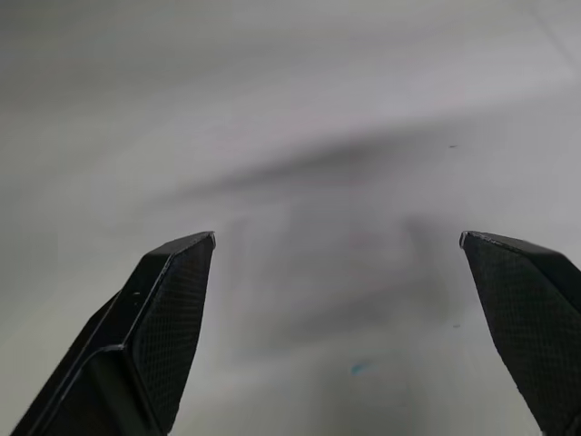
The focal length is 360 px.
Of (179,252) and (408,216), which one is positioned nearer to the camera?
(179,252)

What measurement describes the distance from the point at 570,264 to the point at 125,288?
8.6 centimetres

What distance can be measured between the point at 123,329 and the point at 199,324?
32 mm

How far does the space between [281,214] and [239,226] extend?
20 millimetres

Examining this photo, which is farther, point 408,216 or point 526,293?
point 408,216

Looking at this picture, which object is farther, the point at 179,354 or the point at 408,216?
the point at 408,216

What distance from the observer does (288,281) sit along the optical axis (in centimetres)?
14.3

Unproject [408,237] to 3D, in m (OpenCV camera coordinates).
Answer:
(0.054, 0.009, 0.157)

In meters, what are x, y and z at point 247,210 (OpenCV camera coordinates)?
(-0.017, -0.003, 0.157)

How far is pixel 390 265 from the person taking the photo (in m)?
0.15

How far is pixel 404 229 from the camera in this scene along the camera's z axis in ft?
0.52

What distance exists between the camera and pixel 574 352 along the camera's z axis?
0.199 feet

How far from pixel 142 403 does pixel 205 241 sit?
4.3cm

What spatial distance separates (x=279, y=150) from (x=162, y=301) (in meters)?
0.12

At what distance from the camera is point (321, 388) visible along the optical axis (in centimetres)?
12.1

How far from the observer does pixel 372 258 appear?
152mm

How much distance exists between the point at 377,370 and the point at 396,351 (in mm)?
10

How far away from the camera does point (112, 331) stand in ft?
0.19

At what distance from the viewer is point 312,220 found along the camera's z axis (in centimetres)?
15.9

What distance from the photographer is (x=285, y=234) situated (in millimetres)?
154

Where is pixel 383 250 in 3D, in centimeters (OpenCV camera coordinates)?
(4.2, 1.4, 15.4)
